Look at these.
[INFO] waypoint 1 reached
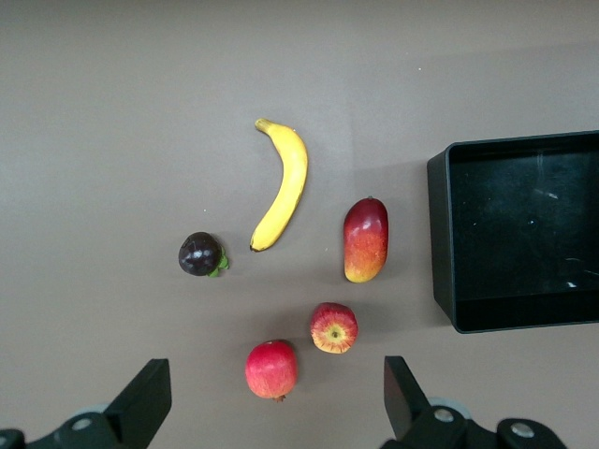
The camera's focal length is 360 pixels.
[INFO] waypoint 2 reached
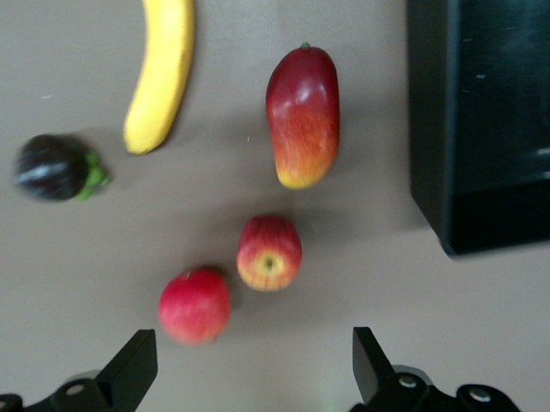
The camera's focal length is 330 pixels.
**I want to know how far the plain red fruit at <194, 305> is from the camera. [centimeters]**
34.4 cm

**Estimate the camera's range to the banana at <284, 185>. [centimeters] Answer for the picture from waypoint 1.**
50.6 cm

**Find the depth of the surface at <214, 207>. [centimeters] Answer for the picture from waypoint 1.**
54.4 cm

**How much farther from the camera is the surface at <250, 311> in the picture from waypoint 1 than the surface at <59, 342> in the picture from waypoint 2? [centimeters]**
11.7 cm

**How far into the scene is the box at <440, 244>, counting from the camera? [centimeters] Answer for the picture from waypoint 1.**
49.2 cm

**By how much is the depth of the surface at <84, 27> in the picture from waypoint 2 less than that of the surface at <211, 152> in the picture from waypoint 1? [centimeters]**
24.9 cm

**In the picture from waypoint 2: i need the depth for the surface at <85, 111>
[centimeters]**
31.6 cm

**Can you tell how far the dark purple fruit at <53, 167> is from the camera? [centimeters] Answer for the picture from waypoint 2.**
28.6 cm

